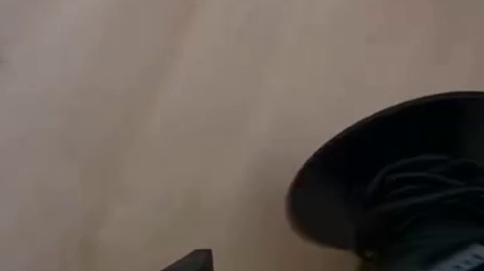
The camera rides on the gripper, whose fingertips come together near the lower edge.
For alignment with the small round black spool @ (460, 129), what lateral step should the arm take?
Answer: Roughly 1.1in to the right.
